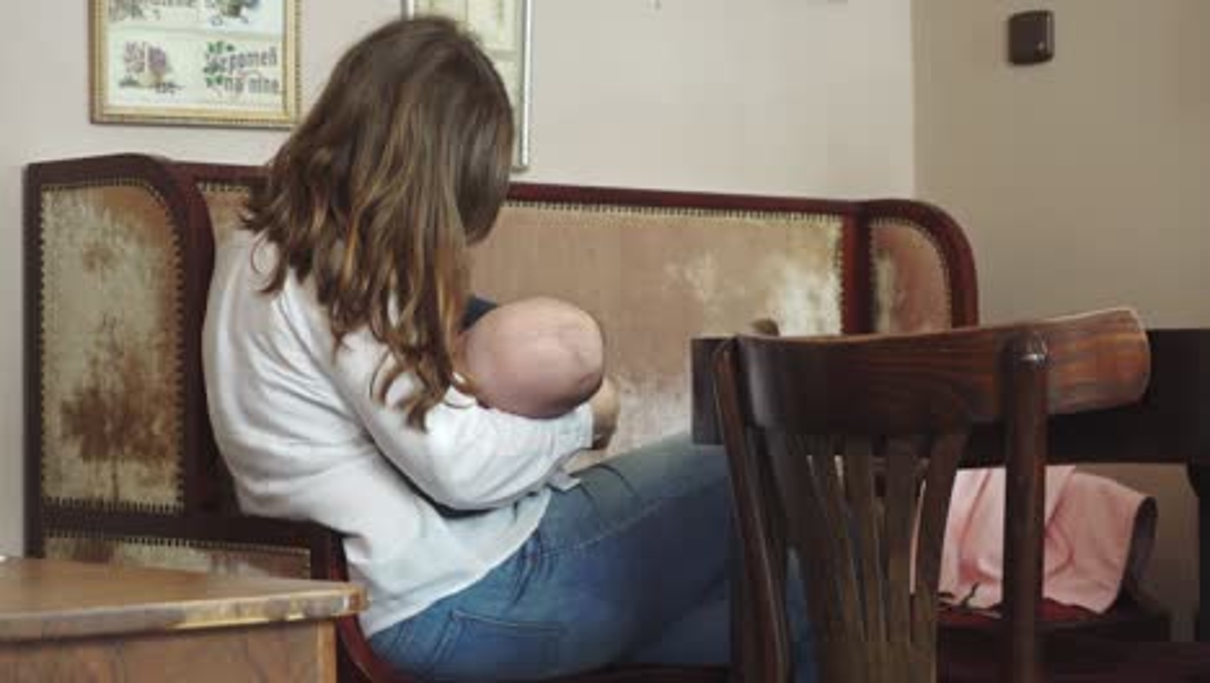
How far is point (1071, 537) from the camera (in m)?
3.090
